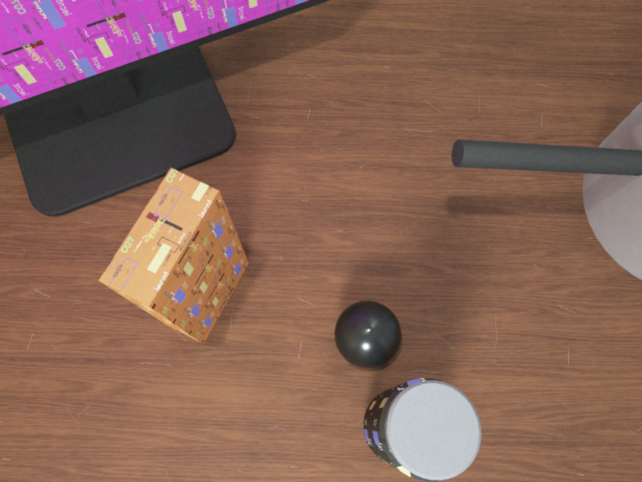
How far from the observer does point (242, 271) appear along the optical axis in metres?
0.533

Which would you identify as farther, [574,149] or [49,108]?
[49,108]

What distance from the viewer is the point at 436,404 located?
358 mm

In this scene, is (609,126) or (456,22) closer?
(609,126)

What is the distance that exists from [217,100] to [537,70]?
36.1 centimetres

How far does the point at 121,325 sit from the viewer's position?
1.708ft

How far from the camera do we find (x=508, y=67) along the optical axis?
0.619 metres

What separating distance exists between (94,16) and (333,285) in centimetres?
31.7

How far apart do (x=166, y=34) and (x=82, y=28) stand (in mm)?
75

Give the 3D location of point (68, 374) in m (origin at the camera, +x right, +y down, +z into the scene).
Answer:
(-0.235, 0.124, 0.506)

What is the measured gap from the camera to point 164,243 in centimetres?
35.6

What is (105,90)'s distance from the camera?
54.9cm

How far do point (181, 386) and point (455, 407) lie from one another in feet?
0.864

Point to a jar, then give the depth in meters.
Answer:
(424, 429), 0.353 meters

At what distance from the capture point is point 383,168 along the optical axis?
0.577m

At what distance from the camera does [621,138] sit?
50.6 centimetres

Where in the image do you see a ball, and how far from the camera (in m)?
[367, 334], 0.462 m

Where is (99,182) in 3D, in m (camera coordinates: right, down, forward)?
(-0.226, -0.059, 0.555)

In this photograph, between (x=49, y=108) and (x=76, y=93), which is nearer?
(x=76, y=93)
